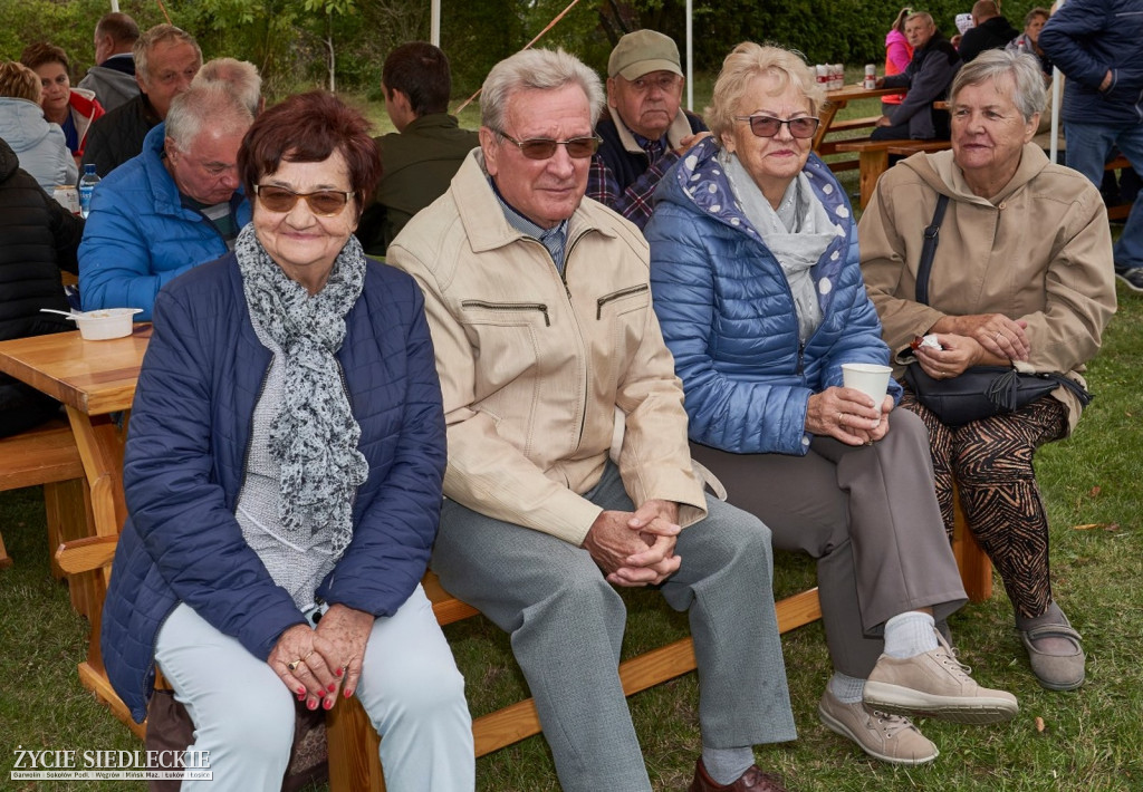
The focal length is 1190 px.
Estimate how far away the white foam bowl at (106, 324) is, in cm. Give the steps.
Edge pixels: (72, 317), (140, 310)
Physical span ≈ 17.5 cm
Span in the image = √((140 - 72)² + (317 - 310)²) = 68 px
Distance from the camera = focal length · physical span / span in the image = 1190 · 17.5 / 68 = 306.2 cm
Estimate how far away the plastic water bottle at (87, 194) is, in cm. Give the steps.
Edge pixels: (94, 164), (82, 217)
Physical span ≈ 20.7 cm
Span in the image = √((94 - 82)² + (217 - 164)²) = 54 px
Distance from the camera = focal length · physical span / span in the image = 1190 · 20.7 / 54 = 456.2 cm
